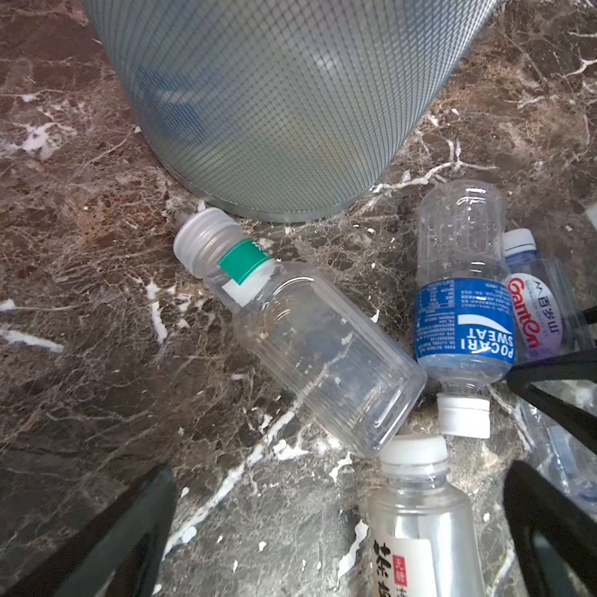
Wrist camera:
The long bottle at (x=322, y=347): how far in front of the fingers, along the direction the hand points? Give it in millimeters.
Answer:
For the fingertips to be even with the long bottle at (x=322, y=347), the arm must advance 86 mm.
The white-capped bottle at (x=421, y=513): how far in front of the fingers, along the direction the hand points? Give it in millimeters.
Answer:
For the fingertips to be even with the white-capped bottle at (x=421, y=513), the arm must advance 43 mm.
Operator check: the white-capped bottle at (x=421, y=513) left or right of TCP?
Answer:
In the photo, the white-capped bottle at (x=421, y=513) is found to the right of the gripper.
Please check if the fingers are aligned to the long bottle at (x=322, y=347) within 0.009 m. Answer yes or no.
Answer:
no
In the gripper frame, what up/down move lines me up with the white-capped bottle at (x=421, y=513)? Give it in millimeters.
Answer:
The gripper's vertical error to the white-capped bottle at (x=421, y=513), expressed in its own frame, is 85 mm down.
